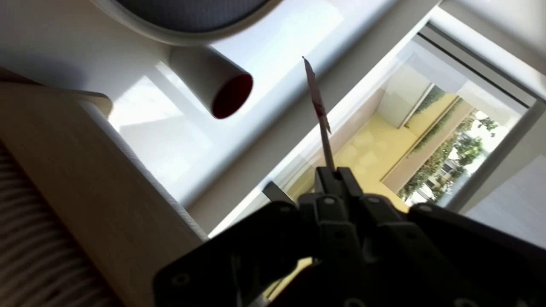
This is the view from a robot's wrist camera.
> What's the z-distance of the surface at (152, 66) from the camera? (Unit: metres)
0.464 m.
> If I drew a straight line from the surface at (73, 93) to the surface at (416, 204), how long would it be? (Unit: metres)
0.391 m.
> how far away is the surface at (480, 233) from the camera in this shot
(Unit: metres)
0.105 m.
